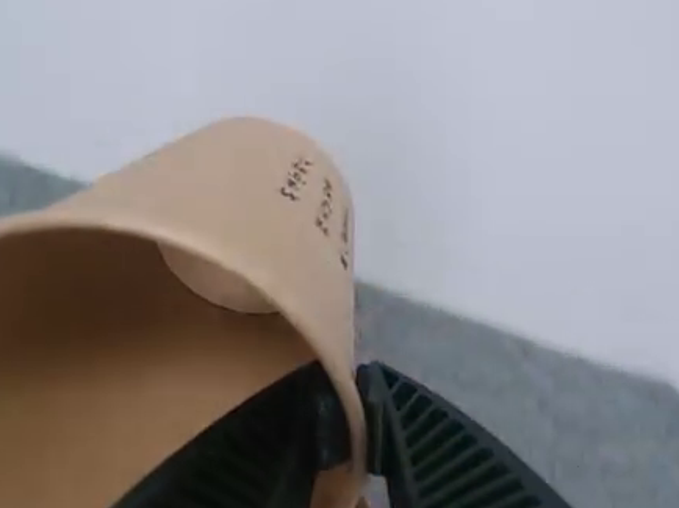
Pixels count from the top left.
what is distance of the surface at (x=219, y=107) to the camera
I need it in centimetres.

Around 46.9 cm.

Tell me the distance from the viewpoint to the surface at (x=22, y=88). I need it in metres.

Around 0.471 m.

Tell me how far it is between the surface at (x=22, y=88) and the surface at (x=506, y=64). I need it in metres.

Around 0.306 m.

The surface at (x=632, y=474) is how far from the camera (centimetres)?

Around 54.5 cm.

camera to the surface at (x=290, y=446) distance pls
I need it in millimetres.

Around 108 mm.

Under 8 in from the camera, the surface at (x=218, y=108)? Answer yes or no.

No.

